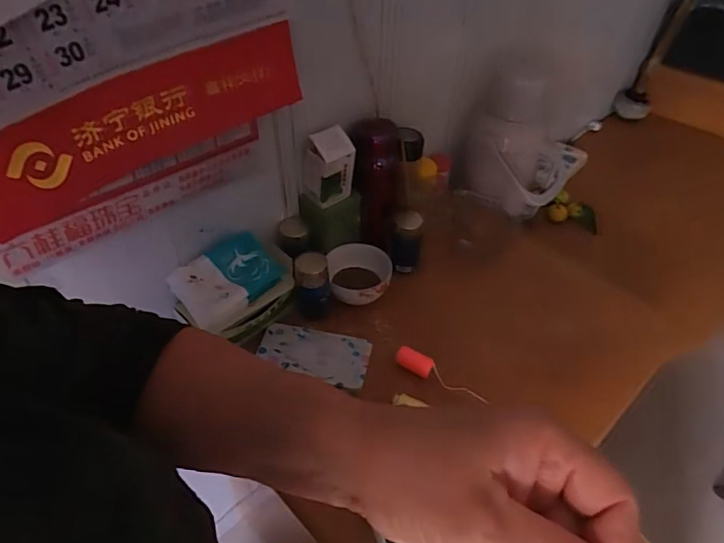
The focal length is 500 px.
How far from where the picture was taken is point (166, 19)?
479 mm

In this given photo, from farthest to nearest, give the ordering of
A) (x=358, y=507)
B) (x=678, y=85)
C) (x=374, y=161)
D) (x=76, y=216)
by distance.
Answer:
(x=678, y=85) → (x=374, y=161) → (x=76, y=216) → (x=358, y=507)

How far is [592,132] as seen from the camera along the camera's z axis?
1444 mm

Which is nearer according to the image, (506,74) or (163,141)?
(163,141)

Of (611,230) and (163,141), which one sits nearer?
(163,141)

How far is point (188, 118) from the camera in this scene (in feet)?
1.83

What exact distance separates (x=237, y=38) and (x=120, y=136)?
0.16 m

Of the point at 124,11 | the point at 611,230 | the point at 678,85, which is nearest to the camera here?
the point at 124,11

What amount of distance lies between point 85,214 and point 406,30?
0.58 metres

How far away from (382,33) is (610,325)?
0.60 meters

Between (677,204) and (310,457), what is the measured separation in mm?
1238

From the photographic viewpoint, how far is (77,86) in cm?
45.6

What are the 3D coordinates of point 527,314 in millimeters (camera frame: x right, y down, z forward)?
(272, 71, 822)

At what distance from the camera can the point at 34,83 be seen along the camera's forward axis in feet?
1.42

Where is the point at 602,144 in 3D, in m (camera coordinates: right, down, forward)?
(0.671, -0.355, 1.403)

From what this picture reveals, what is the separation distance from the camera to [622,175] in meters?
1.27

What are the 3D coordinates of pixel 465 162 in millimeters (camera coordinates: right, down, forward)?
(195, -205, 942)

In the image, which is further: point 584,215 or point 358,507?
point 584,215

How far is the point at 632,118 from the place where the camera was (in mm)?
1467

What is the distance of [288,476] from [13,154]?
1.316ft

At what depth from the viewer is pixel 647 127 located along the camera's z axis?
1.44m

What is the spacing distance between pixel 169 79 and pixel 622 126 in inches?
53.74

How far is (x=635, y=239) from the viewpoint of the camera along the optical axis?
1127mm
